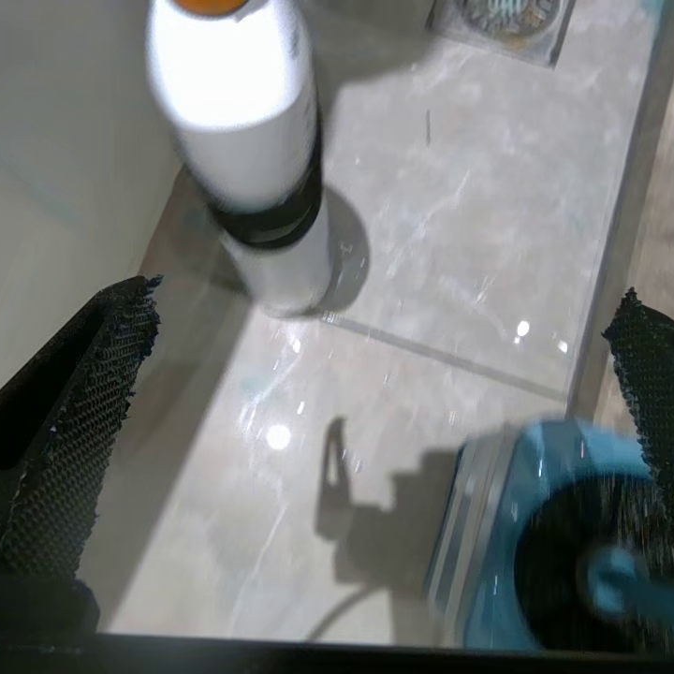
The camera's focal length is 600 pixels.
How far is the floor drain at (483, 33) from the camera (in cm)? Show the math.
Real size ≈ 8.6 cm
Edge pixels: (438, 33), (564, 33)
Apparent size = 564 − 438 = 126 px
Depth = focal length × real size ÷ apparent size = 600 × 8.6 ÷ 126 = 41.0 cm
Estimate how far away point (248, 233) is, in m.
0.26
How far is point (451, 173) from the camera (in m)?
0.40
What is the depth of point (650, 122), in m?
0.37
